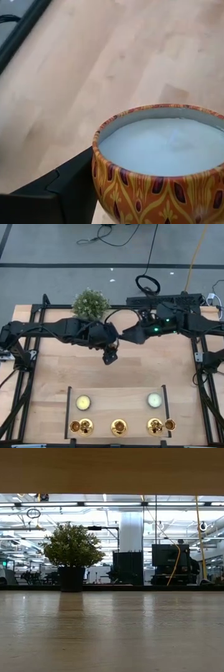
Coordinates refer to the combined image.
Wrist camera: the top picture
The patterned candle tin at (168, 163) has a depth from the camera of 0.08 meters.
